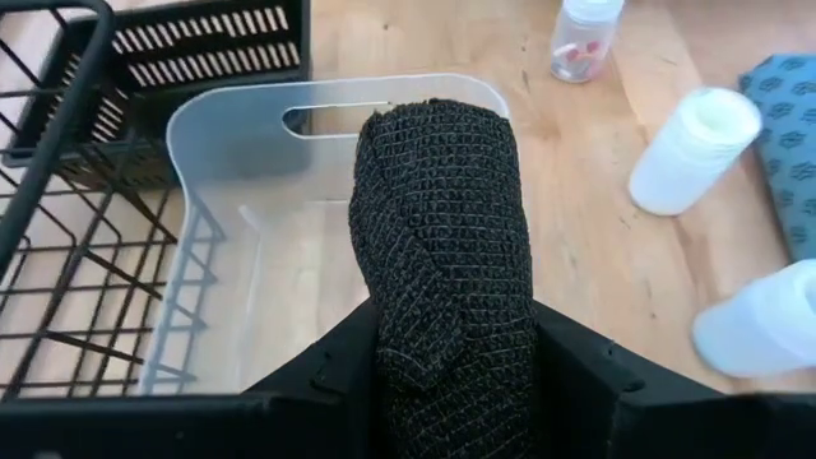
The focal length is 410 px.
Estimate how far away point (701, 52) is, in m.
0.264
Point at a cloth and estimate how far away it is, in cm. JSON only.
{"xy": [440, 237], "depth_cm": 8.0}
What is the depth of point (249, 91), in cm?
16.8
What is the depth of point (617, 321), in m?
0.192
